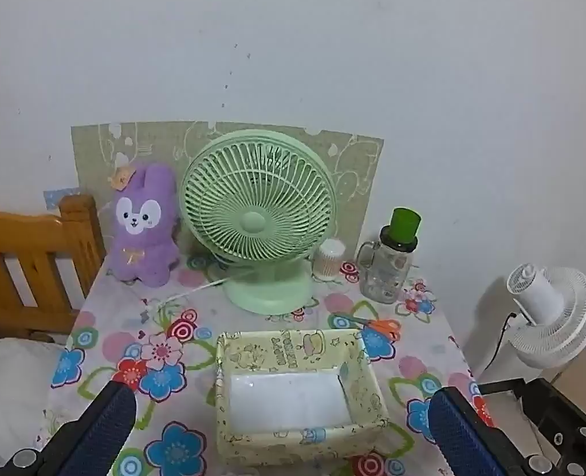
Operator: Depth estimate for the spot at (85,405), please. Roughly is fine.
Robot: 403 millimeters
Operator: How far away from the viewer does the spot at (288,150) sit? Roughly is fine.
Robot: 426 millimeters
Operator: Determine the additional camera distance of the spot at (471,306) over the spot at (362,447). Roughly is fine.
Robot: 564 millimeters
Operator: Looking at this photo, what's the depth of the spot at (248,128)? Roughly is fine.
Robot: 614 millimeters
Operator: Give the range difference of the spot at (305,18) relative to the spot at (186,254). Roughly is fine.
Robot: -219 millimeters
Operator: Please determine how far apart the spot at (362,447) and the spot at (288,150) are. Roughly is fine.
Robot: 384 millimeters
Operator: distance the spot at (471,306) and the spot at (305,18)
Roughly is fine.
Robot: 877 millimeters
